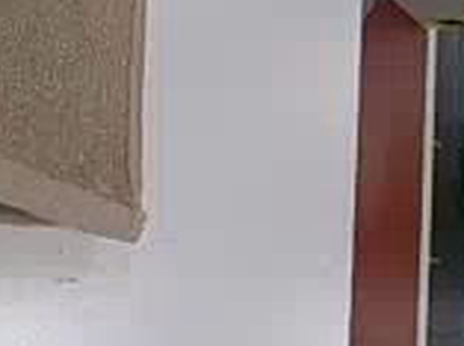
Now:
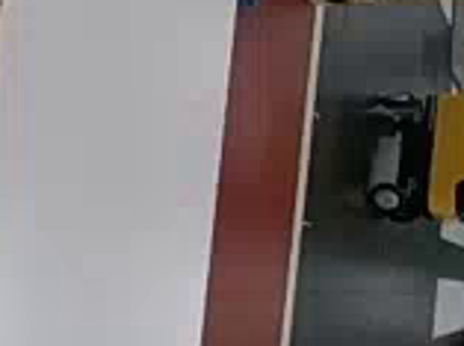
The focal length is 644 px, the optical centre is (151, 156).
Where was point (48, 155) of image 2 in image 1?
[173, 197]
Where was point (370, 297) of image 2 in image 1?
out of view
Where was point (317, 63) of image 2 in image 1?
[434, 89]
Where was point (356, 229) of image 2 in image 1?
out of view
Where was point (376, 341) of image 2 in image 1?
out of view
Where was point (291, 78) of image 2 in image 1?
[406, 106]
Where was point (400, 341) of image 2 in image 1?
out of view
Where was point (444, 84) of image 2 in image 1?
out of view
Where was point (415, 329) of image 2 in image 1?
out of view
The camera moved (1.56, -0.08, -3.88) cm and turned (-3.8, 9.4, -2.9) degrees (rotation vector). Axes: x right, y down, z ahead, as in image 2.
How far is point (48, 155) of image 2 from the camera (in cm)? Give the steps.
Same point in image 1: (173, 197)
Lens distortion: small
Corrected for the turn = (173, 197) rotated by (3.8, -9.4, 2.9) degrees = (66, 153)
Parallax in x = 66 − 48 = 18 px
Pixels from centre = 66 − 151 = -85 px
Depth = (focal length × move right − pixels from centre × move ahead) ÷ parallax = (644 × 1.56 − (-85) × (-3.88)) ÷ 18 = (1004.64 − 329.8) ÷ 18 = 674.84 ÷ 18 = 37.5 cm
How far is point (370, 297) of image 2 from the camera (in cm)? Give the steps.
Same point in image 1: out of view, so can't triangulate
Depth ≈ 419.8 cm
